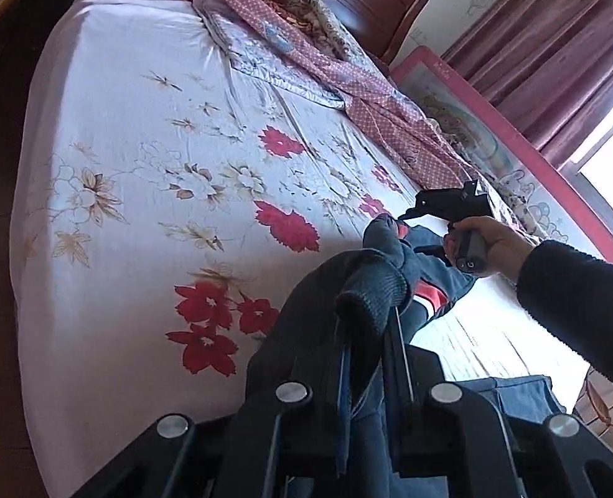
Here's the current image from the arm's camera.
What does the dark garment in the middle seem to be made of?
fabric
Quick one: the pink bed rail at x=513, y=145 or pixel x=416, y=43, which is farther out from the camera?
pixel x=416, y=43
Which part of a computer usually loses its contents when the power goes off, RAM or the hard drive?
RAM
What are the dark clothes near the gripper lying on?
a bed with a floral sheet
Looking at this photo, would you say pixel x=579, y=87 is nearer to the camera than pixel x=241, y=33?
No
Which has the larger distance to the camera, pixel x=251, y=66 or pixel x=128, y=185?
pixel x=251, y=66
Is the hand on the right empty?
No, it is holding a black device.
